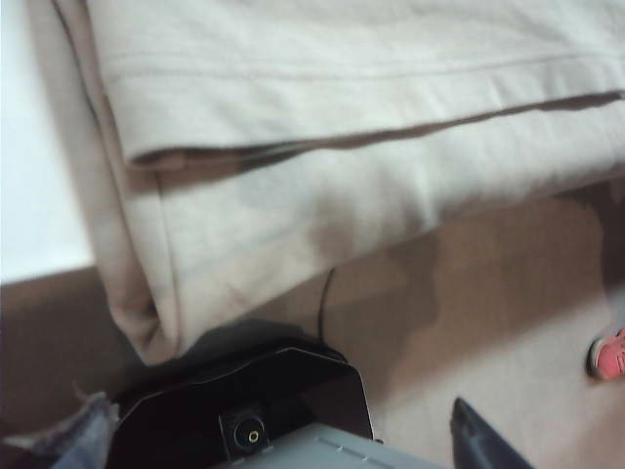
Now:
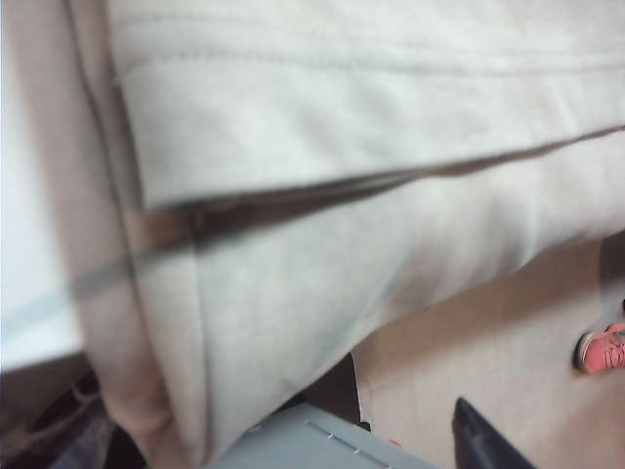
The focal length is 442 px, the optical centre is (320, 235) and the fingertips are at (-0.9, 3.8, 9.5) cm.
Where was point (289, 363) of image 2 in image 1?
[232, 273]
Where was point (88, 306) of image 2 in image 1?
[96, 232]
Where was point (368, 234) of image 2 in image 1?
[282, 187]
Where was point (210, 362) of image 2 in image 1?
[174, 264]
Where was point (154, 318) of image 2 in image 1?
[136, 235]
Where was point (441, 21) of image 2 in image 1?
[319, 46]
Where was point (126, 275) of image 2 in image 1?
[119, 212]
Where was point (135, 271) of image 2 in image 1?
[123, 208]
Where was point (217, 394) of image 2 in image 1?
[181, 286]
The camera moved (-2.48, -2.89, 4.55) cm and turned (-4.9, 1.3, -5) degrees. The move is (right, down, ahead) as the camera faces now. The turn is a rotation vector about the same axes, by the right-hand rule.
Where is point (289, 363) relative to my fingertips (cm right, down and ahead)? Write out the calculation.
Same point in image 1: (232, 273)
Lens distortion: small
With the camera's turn undone = (232, 273) rotated by (4.9, -1.3, 5) degrees = (220, 227)
Parallax in y = 227 - 363 = -136 px
Pixels from centre = 227 - 235 = -8 px
Depth = (focal length · move down - pixels from centre · move ahead) / parallax = (442 · (-2.89) - (-8) · 4.55) / (-136) = (-1277.38 - (-36.4)) / (-136) = -1240.98 / (-136) = 9.1 cm
Right of the camera = (x - centre x) · depth / focal length = (289 - 320) · 9.1 / 442 = -0.6 cm
Down from the camera = (y - centre y) · depth / focal length = (363 - 235) · 9.1 / 442 = 2.6 cm
From the fingertips = (right, down, depth) - fingertips = (-0.6, 2.6, 9.1) - (-0.9, 3.8, 9.5) = (0.3, -1.2, -0.4) cm
If I closed now, would that point be between the fingertips? maybe
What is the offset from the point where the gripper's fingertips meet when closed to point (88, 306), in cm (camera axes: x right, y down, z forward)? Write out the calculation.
Same point in image 1: (96, 232)
Lens distortion: small
With the camera's turn undone = (96, 232) rotated by (4.9, -1.3, 5) degrees = (85, 174)
Parallax in y = 174 - 306 = -132 px
Pixels from centre = 174 - 235 = -61 px
Depth = (focal length · move down - pixels from centre · move ahead) / parallax = (442 · (-2.89) - (-61) · 4.55) / (-132) = (-1277.38 - (-277.55)) / (-132) = -999.83 / (-132) = 7.6 cm
Right of the camera = (x - centre x) · depth / focal length = (88 - 320) · 7.6 / 442 = -4.0 cm
Down from the camera = (y - centre y) · depth / focal length = (306 - 235) · 7.6 / 442 = 1.2 cm
From the fingertips = (right, down, depth) - fingertips = (-4.0, 1.2, 7.6) - (-0.9, 3.8, 9.5) = (-3.1, -2.6, -1.9) cm
If I closed now, would that point be between the fingertips? no
